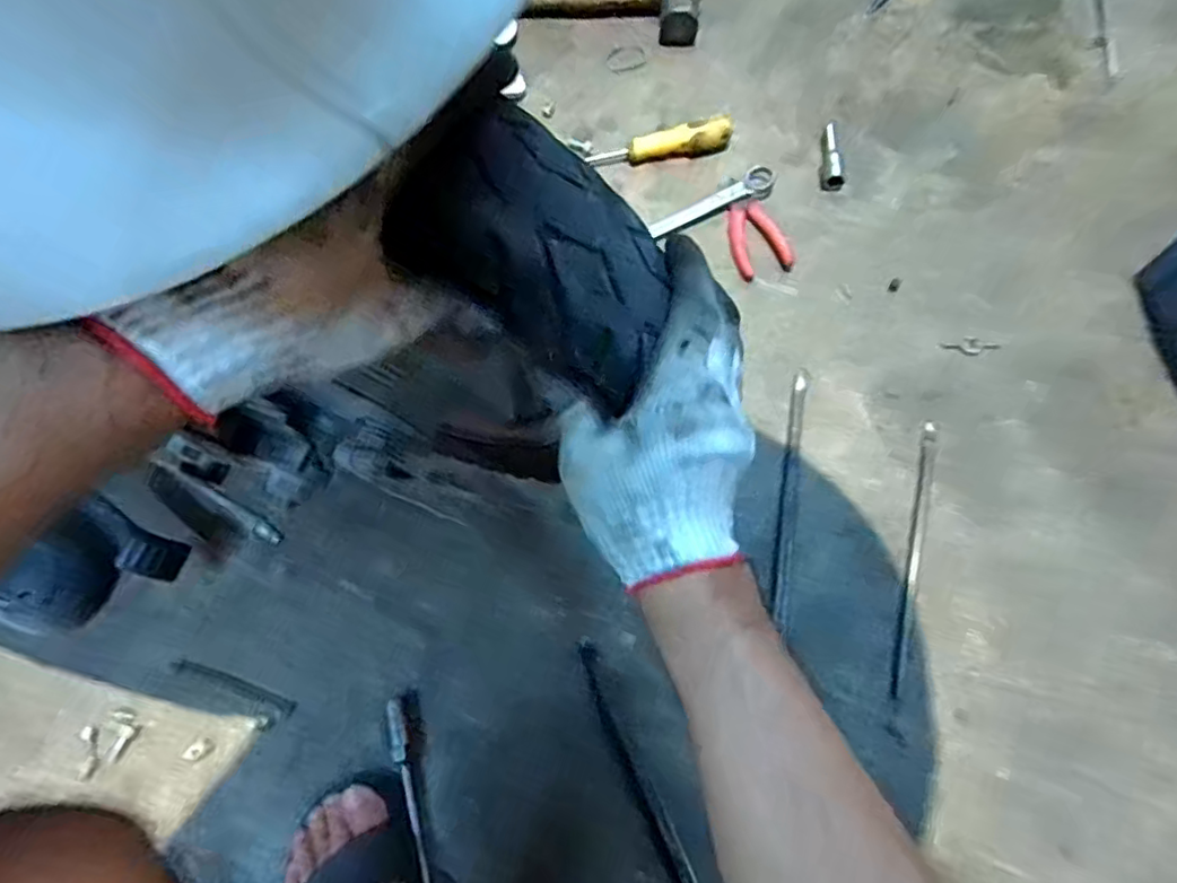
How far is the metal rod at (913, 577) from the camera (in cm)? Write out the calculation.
Opposite edges: (930, 422), (895, 700)
True size ~ 24.6 cm
Size in the image = sqrt((930 - 895)**2 + (700 - 422)**2) = 280 px
Focal length ~ 670 px
Depth = focal length * true size / size in the image = 670 * 24.6 / 280 = 58.9 cm
